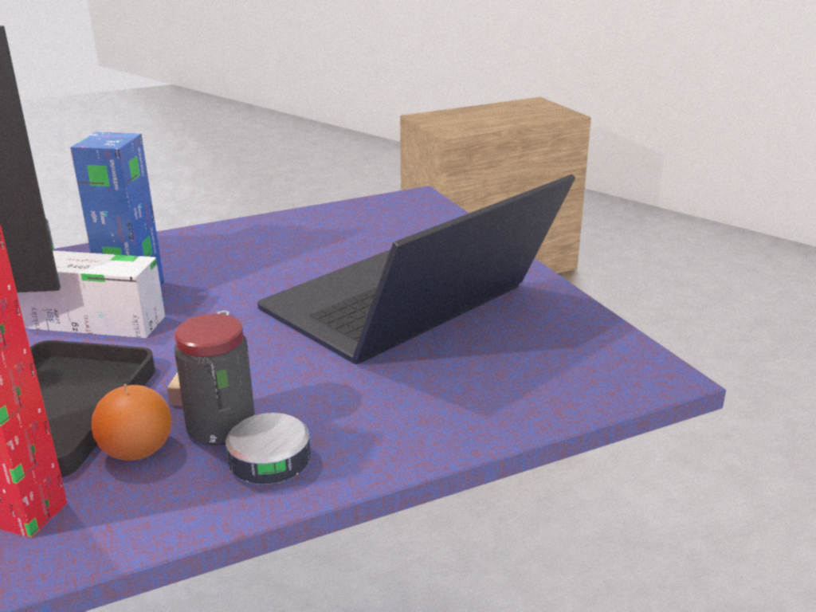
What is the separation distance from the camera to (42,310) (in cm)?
114.9

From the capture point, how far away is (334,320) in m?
1.156

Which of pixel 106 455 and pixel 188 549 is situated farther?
pixel 106 455

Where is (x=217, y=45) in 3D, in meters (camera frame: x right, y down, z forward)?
(-1.065, -1.458, 4.860)

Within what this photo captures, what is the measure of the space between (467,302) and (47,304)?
557 mm

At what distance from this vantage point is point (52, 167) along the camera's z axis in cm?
388.5

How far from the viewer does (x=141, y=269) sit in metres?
1.119

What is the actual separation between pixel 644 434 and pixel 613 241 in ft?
3.840

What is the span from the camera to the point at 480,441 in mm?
936

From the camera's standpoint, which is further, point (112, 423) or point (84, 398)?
point (84, 398)

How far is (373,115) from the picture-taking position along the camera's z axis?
425.1 centimetres

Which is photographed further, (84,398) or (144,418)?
(84,398)

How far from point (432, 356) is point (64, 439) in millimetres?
440

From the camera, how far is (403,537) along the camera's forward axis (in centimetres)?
176.5

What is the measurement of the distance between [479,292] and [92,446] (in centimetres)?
53.3

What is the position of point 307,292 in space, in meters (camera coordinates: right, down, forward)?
(-0.142, -0.020, 1.233)

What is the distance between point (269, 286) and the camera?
50.28 inches
